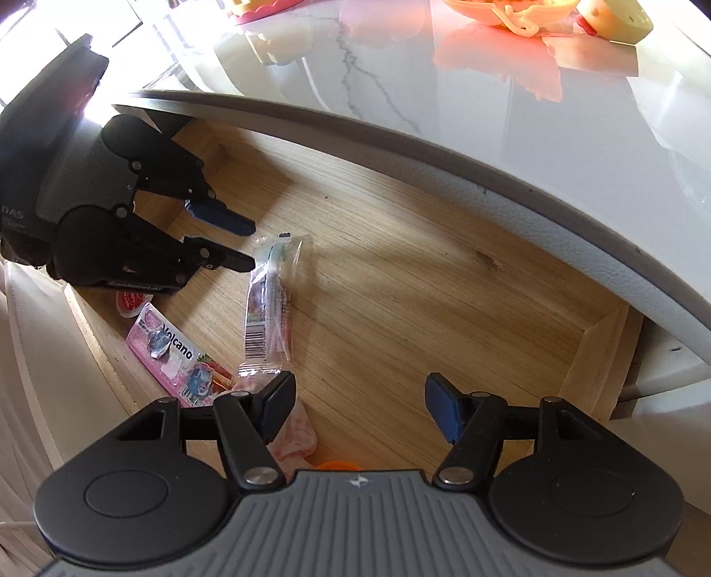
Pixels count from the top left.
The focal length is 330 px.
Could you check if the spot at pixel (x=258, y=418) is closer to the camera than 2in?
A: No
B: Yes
A
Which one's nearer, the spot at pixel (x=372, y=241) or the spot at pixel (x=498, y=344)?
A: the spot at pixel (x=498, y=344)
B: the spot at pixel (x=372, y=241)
A
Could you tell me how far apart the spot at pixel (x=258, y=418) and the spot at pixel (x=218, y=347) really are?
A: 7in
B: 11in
A
